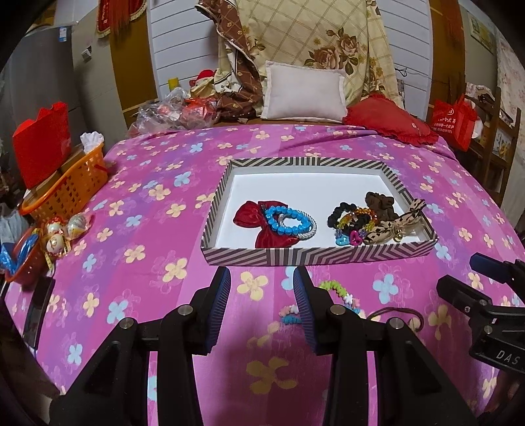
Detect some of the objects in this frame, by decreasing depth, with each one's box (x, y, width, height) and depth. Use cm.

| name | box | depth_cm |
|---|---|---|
| white pillow | [261, 61, 86, 62] | 78.3 |
| red pillow | [343, 92, 96, 54] | 62.4 |
| red velvet bow | [233, 201, 67, 47] | 29.2 |
| colorful beaded bracelet | [264, 206, 53, 34] | 28.3 |
| brown scrunchie | [365, 192, 34, 31] | 27.9 |
| colorful beaded bracelet | [327, 202, 50, 44] | 26.0 |
| leopard print hair bow | [364, 199, 62, 45] | 24.7 |
| striped shallow box | [201, 157, 237, 109] | 22.1 |
| colorful beaded bracelet | [318, 280, 43, 34] | 18.8 |

